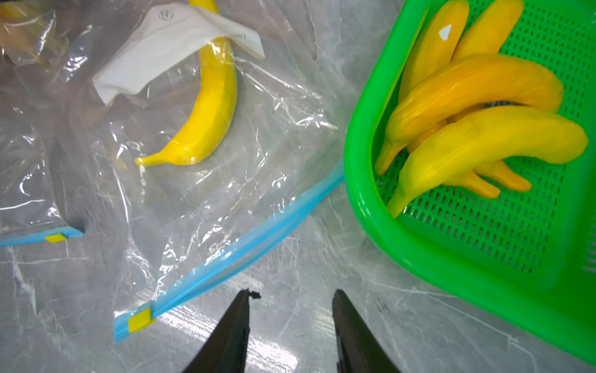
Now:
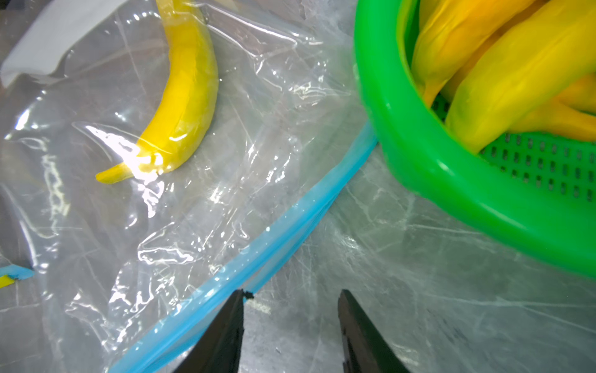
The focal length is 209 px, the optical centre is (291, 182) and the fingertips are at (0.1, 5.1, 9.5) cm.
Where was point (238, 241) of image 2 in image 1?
[246, 223]
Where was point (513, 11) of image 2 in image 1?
[450, 113]
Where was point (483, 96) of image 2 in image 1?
[419, 168]
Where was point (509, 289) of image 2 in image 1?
[420, 283]
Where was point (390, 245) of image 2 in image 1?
[352, 247]
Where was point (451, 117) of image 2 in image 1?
[402, 172]
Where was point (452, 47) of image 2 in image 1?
[410, 127]
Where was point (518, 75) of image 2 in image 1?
[438, 163]
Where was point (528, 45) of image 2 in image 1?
[448, 145]
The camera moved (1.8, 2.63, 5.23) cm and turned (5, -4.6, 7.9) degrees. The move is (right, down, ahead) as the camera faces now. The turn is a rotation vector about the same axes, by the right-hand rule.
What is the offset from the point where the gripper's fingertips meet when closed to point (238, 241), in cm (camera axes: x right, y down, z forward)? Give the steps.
Same point in image 1: (246, 223)
Lens distortion: small
With the camera's turn undone = (246, 223) rotated by (-5, 4.6, -7.9) degrees = (270, 246)
Parallax in x = 270 − 238 = 32 px
Pixels from centre = 270 − 291 = -21 px
Depth = (focal length × move right − pixels from centre × move ahead) / parallax = (209 × 1.8 − (-21) × 5.23) / 32 = (376.2 − (-109.83)) / 32 = 486.03 / 32 = 15.2 cm
Right of the camera ≈ -3.9 cm
Down from the camera ≈ 4.0 cm
Offset = (right, down, depth) − fingertips = (-3.9, 4.0, 15.2) − (0.1, 5.1, 9.5) = (-4.0, -1.1, 5.7) cm
Between the fingers? no
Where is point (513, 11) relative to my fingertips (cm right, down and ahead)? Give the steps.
Same point in image 1: (450, 113)
Lens distortion: small
With the camera's turn undone = (450, 113) rotated by (-5, 4.6, -7.9) degrees = (462, 106)
Parallax in y = 106 − 11 = 95 px
Pixels from centre = 106 − 182 = -76 px
Depth = (focal length × move down − pixels from centre × move ahead) / parallax = (209 × 2.63 − (-76) × 5.23) / 95 = (549.67 − (-397.48)) / 95 = 947.15 / 95 = 10.0 cm
Right of the camera ≈ 10.6 cm
Down from the camera ≈ -7.6 cm
Offset = (right, down, depth) − fingertips = (10.6, -7.6, 10.0) − (0.1, 5.1, 9.5) = (10.5, -12.7, 0.5) cm
Between the fingers? no
